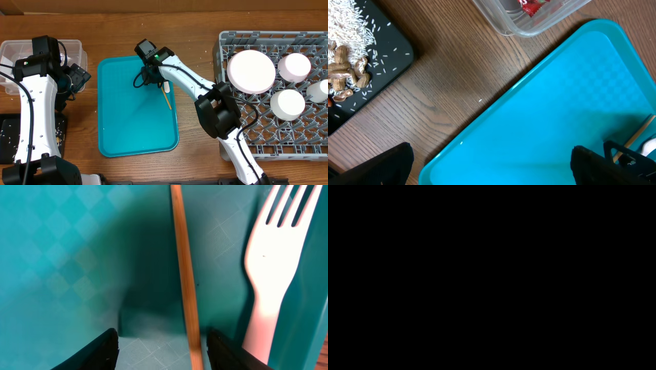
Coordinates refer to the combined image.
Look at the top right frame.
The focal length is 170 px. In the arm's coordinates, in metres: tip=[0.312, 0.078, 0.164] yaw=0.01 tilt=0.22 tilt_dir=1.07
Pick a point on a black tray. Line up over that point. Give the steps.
Black tray: pixel (395, 56)
Going straight down, the gripper lands at: (479, 86)
Error right in the image ~ -0.119 m
Error up in the image ~ 0.045 m
Image right, in the arm's axes = (cos(yaw), sin(yaw)) = (cos(0.01), sin(0.01)) = (1.000, 0.010)
Image up, in the arm's axes = (-sin(yaw), cos(yaw)) = (-0.010, 1.000)
Move = error right * image right + error up * image up = -0.119 * (1.000, 0.010) + 0.045 * (-0.010, 1.000) = (-0.119, 0.044) m
Target = tip + move = (0.312, 0.078) + (-0.119, 0.044) = (0.193, 0.122) m
Distance to move = sqrt((-0.119)**2 + 0.044**2) = 0.127 m
Lined up already (within 0.02 m)? 0.127 >= 0.02, so no
